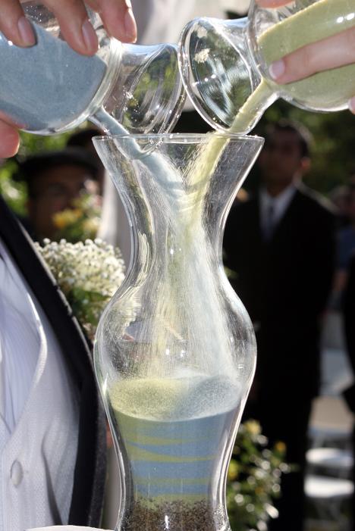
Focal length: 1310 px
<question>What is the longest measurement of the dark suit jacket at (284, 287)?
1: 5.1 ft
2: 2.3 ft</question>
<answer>2</answer>
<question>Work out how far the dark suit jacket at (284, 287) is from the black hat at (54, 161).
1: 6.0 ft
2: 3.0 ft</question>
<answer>2</answer>
